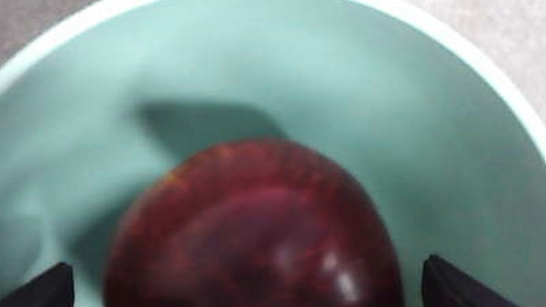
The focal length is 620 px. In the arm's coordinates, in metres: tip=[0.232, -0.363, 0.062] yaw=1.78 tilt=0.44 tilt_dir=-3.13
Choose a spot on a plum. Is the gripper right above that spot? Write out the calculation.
Plum: pixel (254, 299)
Spot straight below the gripper: (255, 276)
Gap right in the image ~ -0.002 m
Gap up in the image ~ -0.001 m
Image right, in the arm's axes = (cos(yaw), sin(yaw)) = (cos(1.78), sin(1.78)) = (-0.208, 0.978)
Image up, in the arm's axes = (-sin(yaw), cos(yaw)) = (-0.978, -0.208)
Move = gap right * image right + gap up * image up = -0.002 * (-0.208, 0.978) + (-0.001) * (-0.978, -0.208) = (0.001, -0.002) m
New position = tip + move = (0.232, -0.363) + (0.001, -0.002) = (0.233, -0.365) m
Distance to move = sqrt(0.001**2 + (-0.002)**2) = 0.002 m
Lined up (within 0.02 m)? 0.002 < 0.02, so yes
